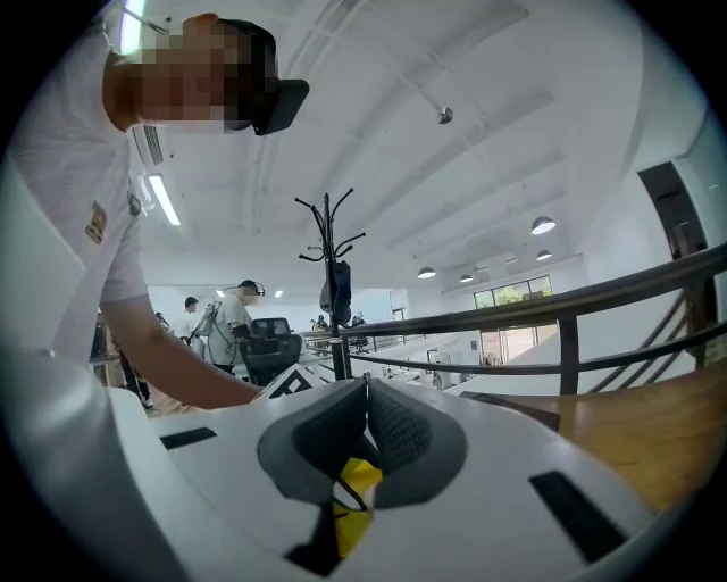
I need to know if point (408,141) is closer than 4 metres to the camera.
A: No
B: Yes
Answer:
B: Yes
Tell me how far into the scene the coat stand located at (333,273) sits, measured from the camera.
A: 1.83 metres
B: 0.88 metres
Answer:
B: 0.88 metres
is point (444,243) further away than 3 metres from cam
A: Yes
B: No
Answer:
A: Yes
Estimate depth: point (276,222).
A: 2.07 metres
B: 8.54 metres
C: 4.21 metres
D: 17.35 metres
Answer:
C: 4.21 metres
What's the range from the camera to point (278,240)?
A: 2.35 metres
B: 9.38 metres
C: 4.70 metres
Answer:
C: 4.70 metres
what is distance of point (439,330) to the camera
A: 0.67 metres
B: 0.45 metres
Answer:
A: 0.67 metres
